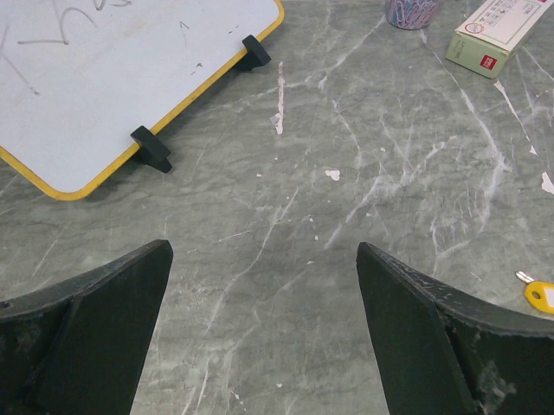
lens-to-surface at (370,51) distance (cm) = 37
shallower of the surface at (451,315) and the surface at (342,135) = surface at (451,315)
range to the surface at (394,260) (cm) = 12
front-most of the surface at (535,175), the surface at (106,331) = surface at (106,331)
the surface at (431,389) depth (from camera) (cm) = 8
